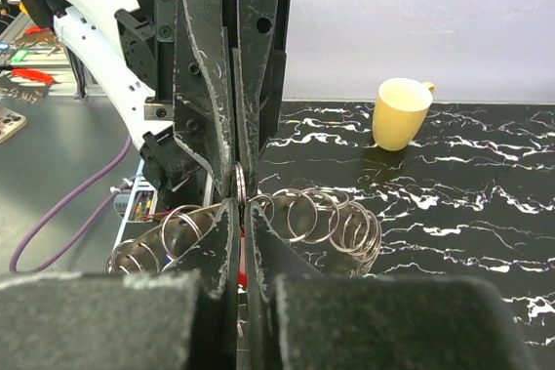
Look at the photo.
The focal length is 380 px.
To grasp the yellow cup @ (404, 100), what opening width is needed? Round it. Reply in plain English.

It measures about 7 centimetres.

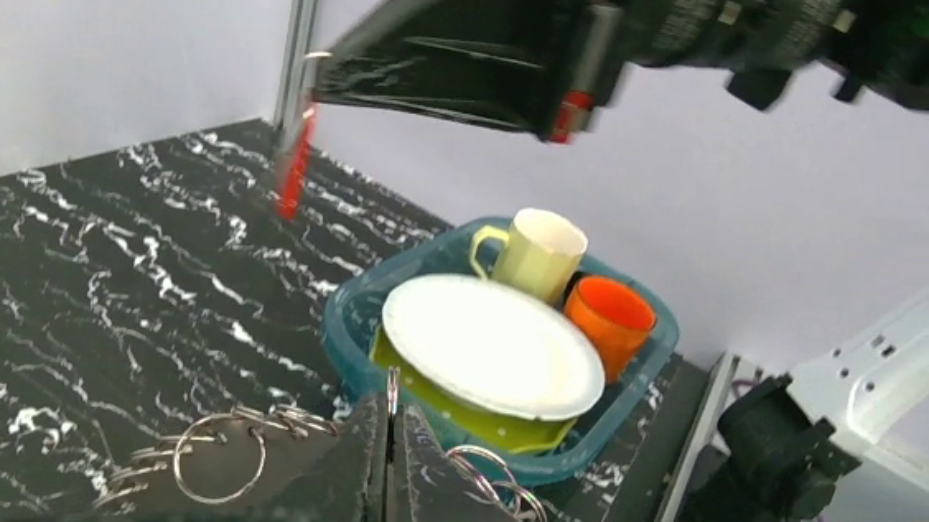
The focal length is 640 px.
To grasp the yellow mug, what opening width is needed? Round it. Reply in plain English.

It measures about 11 centimetres.

